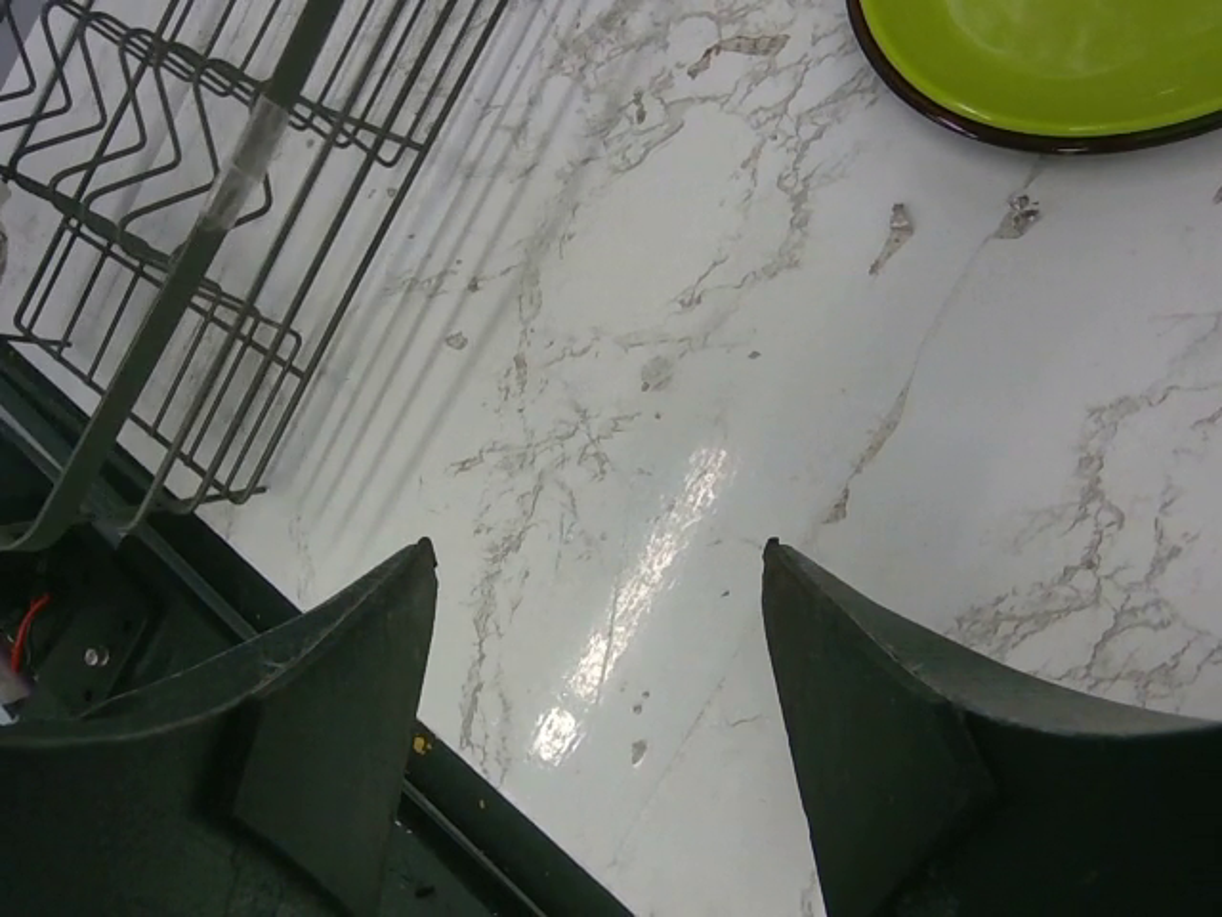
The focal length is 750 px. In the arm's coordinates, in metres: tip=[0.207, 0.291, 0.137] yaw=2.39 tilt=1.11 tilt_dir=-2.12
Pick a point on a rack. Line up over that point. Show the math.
Rack: pixel (231, 205)
Going straight down, the gripper lands at: (735, 584)
Error right in the image ≈ -0.125 m
Error up in the image ≈ 0.113 m
Image right, in the arm's axes = (cos(yaw), sin(yaw)) = (cos(2.39), sin(2.39)) = (-0.731, 0.683)
Image up, in the arm's axes = (-sin(yaw), cos(yaw)) = (-0.683, -0.731)
Move = error right × image right + error up × image up = -0.125 × (-0.731, 0.683) + 0.113 × (-0.683, -0.731) = (0.014, -0.168) m
Goal = tip + move = (0.207, 0.291) + (0.014, -0.168) = (0.221, 0.123) m
Length of the move = √(0.014² + (-0.168)²) = 0.169 m
Already lined up (within 0.02 m)? 0.169 ≥ 0.02, so no
